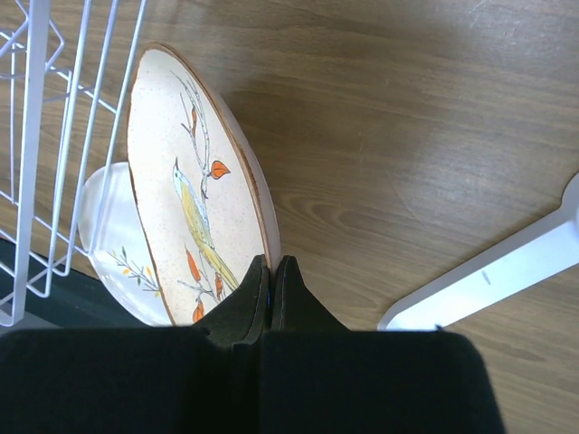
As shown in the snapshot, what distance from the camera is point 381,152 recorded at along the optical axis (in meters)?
0.256

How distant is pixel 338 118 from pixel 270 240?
0.153 meters

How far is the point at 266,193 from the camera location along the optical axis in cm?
14.1

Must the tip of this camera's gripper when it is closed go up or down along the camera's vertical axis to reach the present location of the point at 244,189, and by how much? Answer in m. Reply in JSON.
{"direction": "up", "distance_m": 0.033}

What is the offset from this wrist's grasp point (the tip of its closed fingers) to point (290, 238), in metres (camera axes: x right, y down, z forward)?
(0.005, -0.003, 0.167)

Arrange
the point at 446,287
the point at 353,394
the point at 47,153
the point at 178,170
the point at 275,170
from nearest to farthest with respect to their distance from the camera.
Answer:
the point at 353,394
the point at 178,170
the point at 446,287
the point at 275,170
the point at 47,153

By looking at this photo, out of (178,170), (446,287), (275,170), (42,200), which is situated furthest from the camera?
(42,200)

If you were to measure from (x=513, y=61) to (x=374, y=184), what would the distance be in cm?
11.4

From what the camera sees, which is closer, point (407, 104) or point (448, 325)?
point (407, 104)

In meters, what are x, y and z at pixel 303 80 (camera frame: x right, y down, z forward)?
(0.008, -0.099, 0.254)

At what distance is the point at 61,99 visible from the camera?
0.336m

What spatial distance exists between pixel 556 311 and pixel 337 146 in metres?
0.203

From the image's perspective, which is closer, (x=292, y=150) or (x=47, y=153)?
(x=292, y=150)

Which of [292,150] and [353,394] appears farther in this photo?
[292,150]

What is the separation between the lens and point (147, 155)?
0.248 m

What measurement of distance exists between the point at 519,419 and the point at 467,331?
0.338 ft

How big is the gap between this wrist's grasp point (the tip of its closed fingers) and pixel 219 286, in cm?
8.3

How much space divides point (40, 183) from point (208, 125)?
0.334 m

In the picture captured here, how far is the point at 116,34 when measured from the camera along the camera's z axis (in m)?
0.289

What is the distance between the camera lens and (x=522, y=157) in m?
0.226

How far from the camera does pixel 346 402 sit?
3.0 centimetres

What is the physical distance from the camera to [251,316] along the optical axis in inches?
3.39

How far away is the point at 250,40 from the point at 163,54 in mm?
94

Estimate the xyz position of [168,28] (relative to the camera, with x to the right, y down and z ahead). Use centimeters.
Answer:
(-9.5, -14.8, 27.2)

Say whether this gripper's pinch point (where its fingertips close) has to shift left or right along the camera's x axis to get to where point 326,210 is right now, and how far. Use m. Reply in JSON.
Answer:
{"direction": "right", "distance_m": 0.034}

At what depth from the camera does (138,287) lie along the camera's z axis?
40.9 cm

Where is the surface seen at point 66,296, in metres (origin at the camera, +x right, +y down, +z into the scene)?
(-0.312, 0.107, 0.487)
